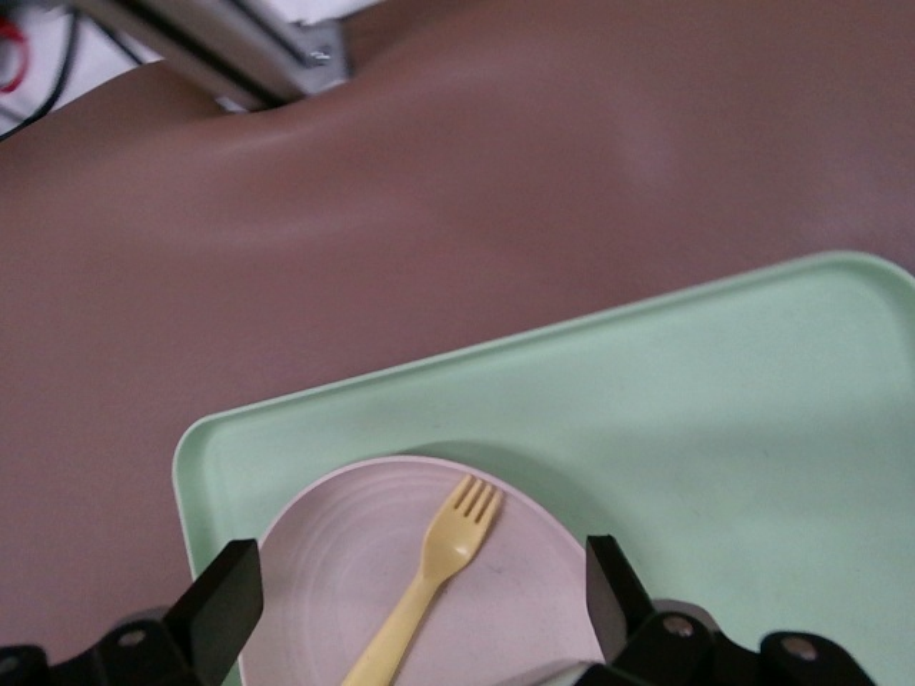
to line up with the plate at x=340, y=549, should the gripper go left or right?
Left.
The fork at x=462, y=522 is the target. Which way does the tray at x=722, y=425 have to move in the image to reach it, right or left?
Left.
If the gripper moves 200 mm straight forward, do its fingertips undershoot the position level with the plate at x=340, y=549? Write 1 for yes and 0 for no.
0
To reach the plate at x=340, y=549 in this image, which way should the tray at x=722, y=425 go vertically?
Down.
